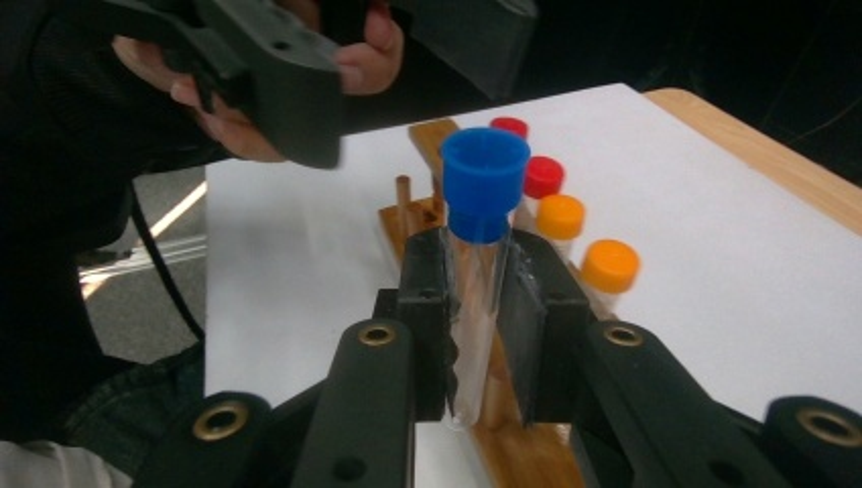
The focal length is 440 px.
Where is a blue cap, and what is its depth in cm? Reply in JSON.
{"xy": [484, 184], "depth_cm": 6.5}
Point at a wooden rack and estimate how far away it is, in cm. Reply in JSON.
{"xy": [419, 139], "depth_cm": 31.8}
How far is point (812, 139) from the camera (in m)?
1.243
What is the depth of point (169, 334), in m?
1.089
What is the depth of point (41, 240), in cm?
30.7
